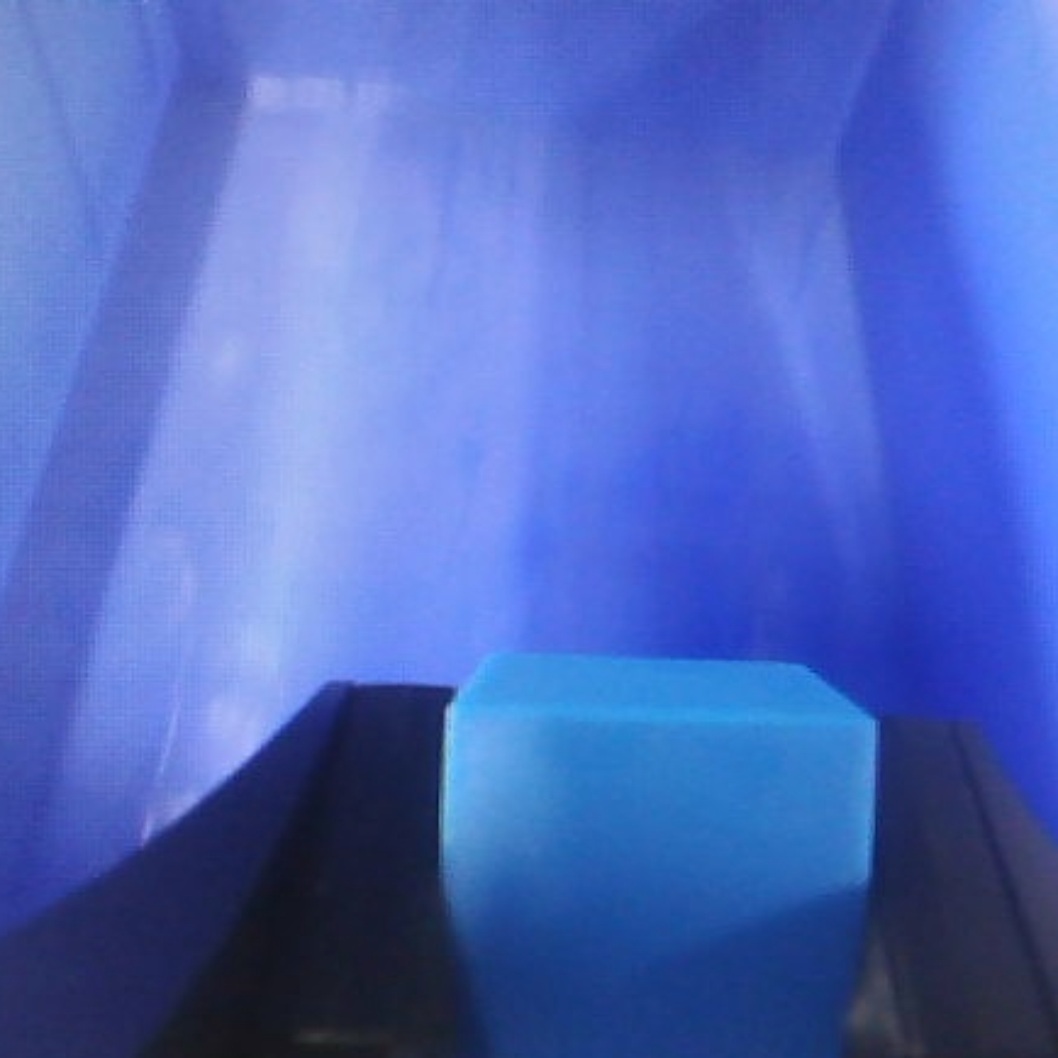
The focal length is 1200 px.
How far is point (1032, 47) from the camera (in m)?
0.389
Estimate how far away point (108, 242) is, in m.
0.479
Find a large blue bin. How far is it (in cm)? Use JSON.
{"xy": [956, 354], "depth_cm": 42.4}
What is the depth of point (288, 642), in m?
0.401
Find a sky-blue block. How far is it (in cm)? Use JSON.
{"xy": [659, 830], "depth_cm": 8.8}
